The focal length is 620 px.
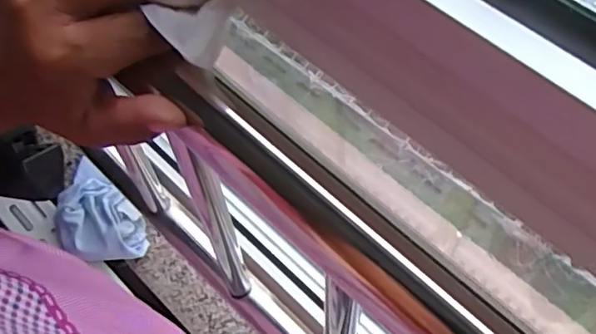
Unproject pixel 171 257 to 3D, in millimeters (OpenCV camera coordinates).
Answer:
(-156, 111, 758)

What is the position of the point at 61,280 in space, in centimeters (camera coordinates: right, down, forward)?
(-13.6, 6.5, 35.4)

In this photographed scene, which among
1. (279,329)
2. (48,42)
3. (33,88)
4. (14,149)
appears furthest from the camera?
(279,329)

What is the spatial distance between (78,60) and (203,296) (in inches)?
20.14

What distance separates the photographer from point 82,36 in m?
0.27

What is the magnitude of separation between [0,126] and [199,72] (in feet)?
0.39

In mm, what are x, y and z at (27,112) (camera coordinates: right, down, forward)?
(-136, -27, 309)

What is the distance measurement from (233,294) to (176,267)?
0.17 meters

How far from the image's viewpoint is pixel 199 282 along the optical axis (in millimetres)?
742

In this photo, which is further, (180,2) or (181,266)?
(181,266)

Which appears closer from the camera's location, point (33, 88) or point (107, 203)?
point (33, 88)

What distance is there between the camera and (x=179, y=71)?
0.29 meters

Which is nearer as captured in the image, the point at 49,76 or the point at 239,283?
the point at 49,76

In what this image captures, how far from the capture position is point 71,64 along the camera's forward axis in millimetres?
267

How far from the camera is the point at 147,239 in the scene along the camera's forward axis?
2.512 ft

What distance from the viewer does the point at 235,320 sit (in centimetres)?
71.9

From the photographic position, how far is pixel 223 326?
0.72 m

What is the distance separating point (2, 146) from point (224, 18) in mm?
175

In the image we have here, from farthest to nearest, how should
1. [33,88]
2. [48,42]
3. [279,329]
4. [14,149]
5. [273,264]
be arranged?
[273,264] > [279,329] > [14,149] > [33,88] > [48,42]

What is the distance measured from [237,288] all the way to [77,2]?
393 mm

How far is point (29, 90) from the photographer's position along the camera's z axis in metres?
0.29

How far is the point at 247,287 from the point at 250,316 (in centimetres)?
3.0

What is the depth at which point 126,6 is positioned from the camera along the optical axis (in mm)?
273
